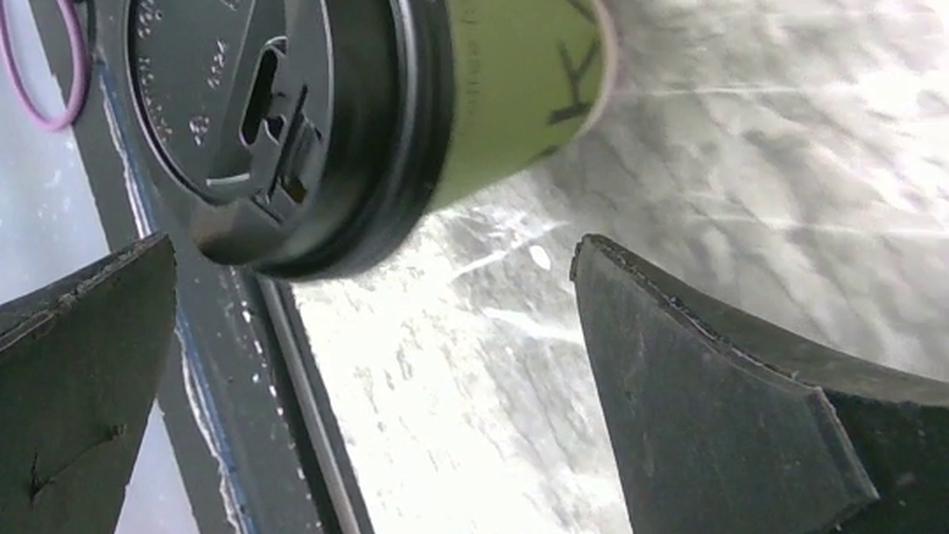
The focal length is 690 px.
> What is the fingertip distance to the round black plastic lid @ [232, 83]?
That's about 4.6 cm.
